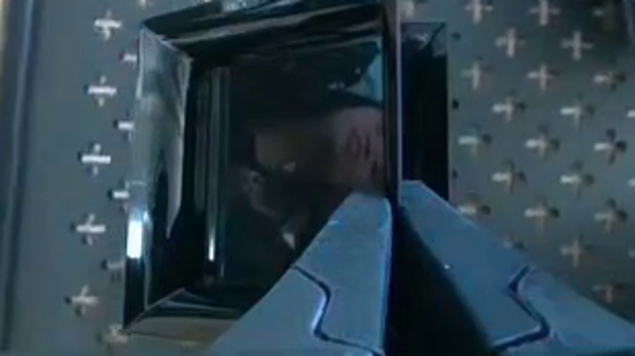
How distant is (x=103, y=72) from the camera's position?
0.511ft

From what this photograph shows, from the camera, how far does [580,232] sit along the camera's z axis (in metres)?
0.15

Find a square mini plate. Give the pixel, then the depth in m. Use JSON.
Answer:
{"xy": [273, 158], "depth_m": 0.134}

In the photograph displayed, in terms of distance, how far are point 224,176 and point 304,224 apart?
0.02 m

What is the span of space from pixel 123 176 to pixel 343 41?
6.2cm

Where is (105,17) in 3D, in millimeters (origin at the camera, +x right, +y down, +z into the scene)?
(-50, -38, 156)

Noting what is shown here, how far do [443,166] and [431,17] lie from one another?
3.6 cm

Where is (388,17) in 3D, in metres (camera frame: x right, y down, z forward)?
(0.013, -0.029, 0.119)

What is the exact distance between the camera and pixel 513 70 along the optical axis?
0.15m

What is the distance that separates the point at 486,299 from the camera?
6.9 centimetres

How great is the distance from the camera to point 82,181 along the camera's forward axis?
155mm

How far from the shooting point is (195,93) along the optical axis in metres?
0.14

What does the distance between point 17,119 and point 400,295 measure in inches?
4.14

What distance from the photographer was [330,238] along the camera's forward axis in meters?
0.09

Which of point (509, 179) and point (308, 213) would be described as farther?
point (509, 179)

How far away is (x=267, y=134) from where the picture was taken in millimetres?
135

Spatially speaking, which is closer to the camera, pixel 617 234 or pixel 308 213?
pixel 308 213
